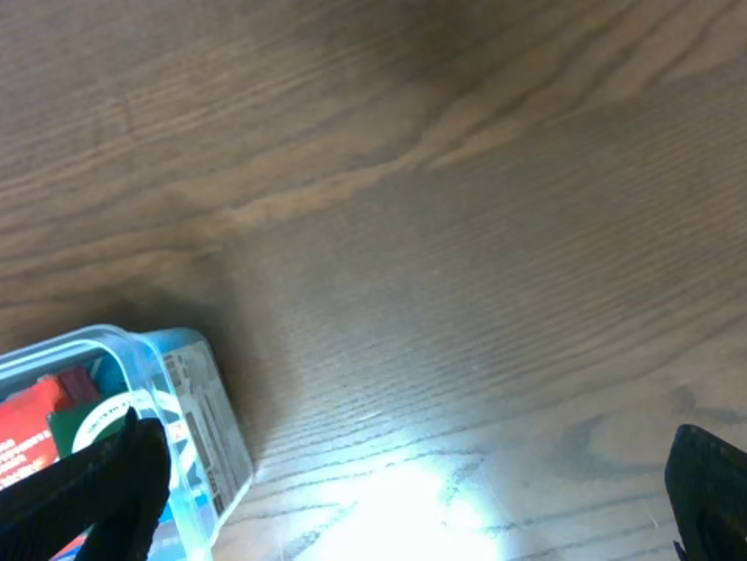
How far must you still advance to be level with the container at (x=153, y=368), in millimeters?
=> 136 mm.
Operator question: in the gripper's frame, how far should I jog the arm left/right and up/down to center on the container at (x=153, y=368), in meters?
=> 0.132 m to the left / 0.074 m down.
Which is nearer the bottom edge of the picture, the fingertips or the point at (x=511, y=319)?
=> The fingertips.
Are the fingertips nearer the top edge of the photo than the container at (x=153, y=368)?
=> No.
